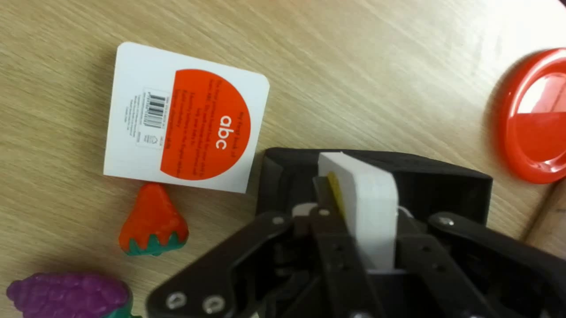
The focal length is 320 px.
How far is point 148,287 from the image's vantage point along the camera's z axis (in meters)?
0.258

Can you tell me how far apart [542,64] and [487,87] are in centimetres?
5.7

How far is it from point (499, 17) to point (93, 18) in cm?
33.2

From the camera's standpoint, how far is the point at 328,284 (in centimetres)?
8.1

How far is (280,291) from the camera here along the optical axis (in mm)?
119

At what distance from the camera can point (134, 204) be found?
241 millimetres

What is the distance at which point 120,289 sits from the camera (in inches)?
9.02

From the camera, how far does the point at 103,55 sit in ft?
0.710

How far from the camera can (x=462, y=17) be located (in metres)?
0.284

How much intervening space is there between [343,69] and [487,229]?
0.179 meters

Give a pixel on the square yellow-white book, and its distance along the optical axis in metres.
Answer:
(370, 201), 0.108 metres

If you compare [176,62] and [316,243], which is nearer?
[316,243]

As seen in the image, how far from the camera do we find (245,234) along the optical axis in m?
0.112

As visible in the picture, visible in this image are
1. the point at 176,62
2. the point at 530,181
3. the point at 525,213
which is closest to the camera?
the point at 176,62

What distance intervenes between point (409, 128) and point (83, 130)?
26.0 centimetres

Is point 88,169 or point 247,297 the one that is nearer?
point 247,297

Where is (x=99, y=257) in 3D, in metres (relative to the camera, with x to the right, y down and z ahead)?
(-0.137, 0.072, 0.243)

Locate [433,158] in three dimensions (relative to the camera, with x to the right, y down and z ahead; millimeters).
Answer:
(142, -2, 306)
